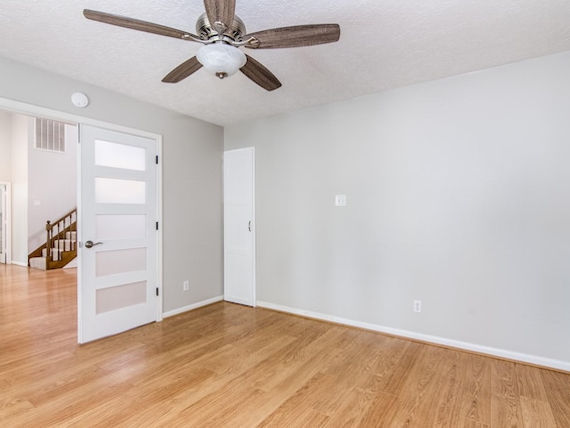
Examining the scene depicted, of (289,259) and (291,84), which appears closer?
(291,84)

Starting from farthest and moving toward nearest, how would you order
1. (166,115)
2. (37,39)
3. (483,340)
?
(166,115) → (483,340) → (37,39)

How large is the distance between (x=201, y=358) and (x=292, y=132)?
8.99 ft

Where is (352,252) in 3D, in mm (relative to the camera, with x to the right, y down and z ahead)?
(759, 435, 3469)

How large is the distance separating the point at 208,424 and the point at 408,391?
1.42 meters

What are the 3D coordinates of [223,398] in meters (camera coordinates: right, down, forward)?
(-0.43, 1.28, 2.13)

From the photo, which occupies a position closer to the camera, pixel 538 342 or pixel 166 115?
pixel 538 342

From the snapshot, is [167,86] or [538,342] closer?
[538,342]

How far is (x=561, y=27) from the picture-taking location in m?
2.16

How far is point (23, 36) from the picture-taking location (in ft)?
7.19

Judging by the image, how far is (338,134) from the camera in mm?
3572

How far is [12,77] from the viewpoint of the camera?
2.52 meters

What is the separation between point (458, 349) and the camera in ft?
9.49

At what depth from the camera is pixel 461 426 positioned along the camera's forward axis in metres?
1.88

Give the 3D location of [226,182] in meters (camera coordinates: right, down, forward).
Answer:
(-0.87, -0.47, 4.53)

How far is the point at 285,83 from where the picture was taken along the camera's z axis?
303cm

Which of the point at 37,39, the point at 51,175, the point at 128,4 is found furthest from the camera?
the point at 51,175

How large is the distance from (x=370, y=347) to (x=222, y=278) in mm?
2375

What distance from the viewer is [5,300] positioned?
435 cm

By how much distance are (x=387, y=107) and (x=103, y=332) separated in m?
3.78

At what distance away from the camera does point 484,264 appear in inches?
110

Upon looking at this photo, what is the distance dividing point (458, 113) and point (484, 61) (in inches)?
17.4

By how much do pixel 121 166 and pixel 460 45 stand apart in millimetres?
3358
